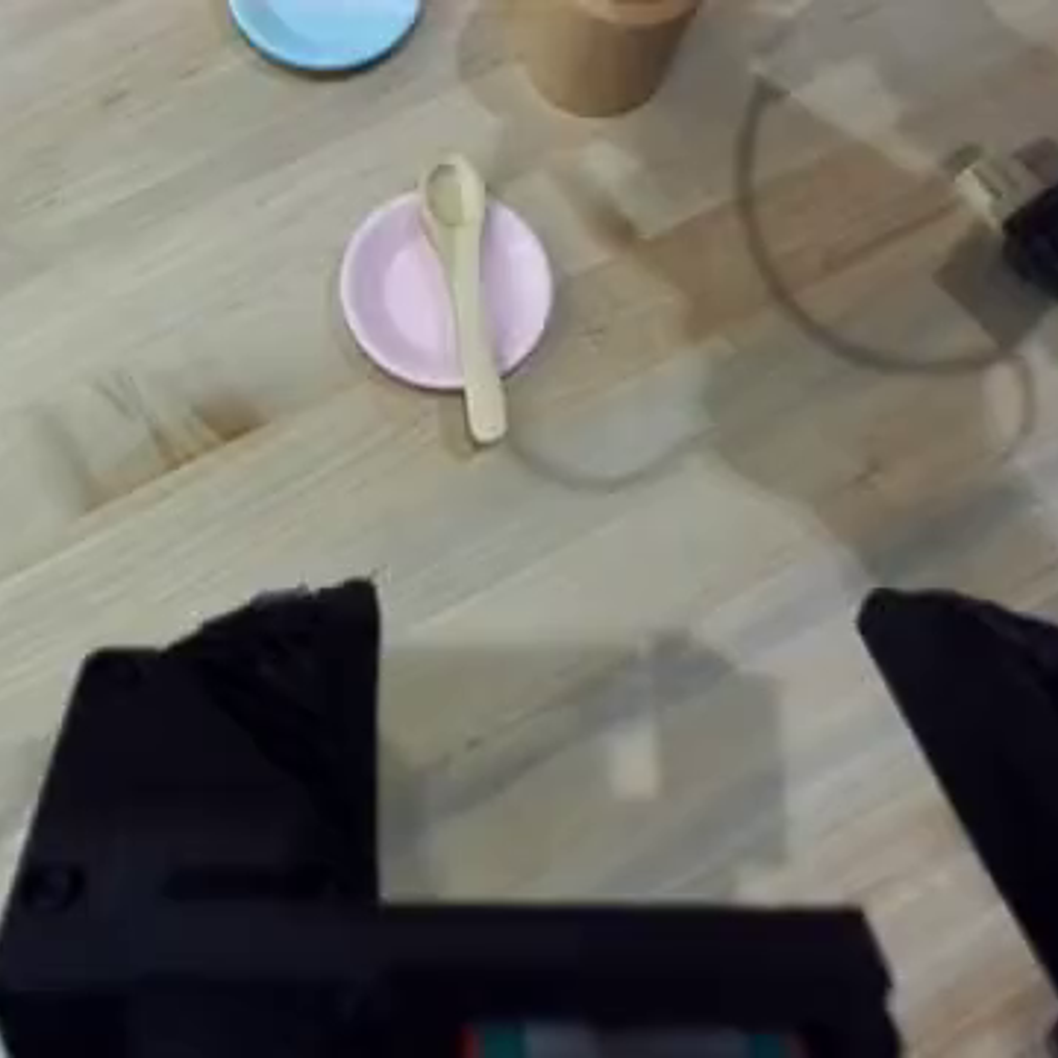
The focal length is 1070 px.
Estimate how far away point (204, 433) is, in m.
0.400
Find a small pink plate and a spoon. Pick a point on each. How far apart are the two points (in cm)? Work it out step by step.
Small pink plate: at (395, 292), depth ~ 40.7 cm
Spoon: at (454, 192), depth ~ 40.4 cm
Offset in the image plane ~ 4.3 cm
Depth offset = 40.7 - 40.4 = 0.3 cm
Total distance = sqrt(offset in the image plane**2 + depth offset**2) = sqrt(4.3**2 + 0.3**2) = 4.3 cm
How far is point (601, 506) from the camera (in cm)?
40.0
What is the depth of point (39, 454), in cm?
39.7
